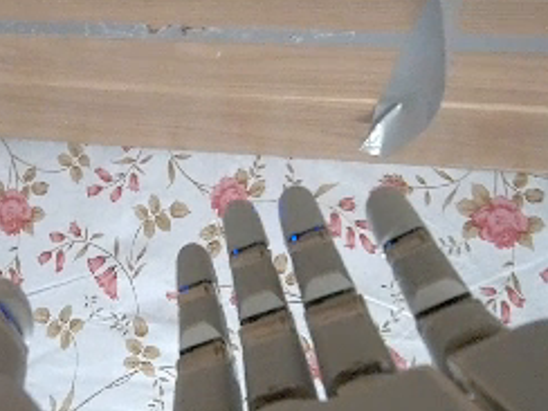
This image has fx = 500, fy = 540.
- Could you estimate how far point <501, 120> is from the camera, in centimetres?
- approximately 50.5 centimetres
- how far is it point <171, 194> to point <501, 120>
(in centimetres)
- approximately 34.1 centimetres
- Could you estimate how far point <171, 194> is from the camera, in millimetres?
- approximately 606 millimetres
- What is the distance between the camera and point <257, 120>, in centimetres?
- approximately 52.2 centimetres
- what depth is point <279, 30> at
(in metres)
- approximately 0.371 metres
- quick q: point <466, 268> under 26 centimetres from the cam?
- no
